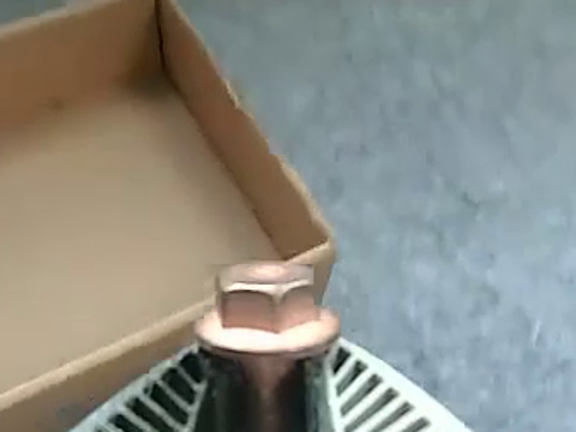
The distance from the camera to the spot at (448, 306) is 32 cm.
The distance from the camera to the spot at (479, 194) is 35 cm.
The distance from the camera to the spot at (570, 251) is 34 cm.
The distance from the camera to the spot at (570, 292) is 33 cm.
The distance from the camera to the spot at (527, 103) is 38 cm.
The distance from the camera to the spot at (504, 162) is 37 cm.
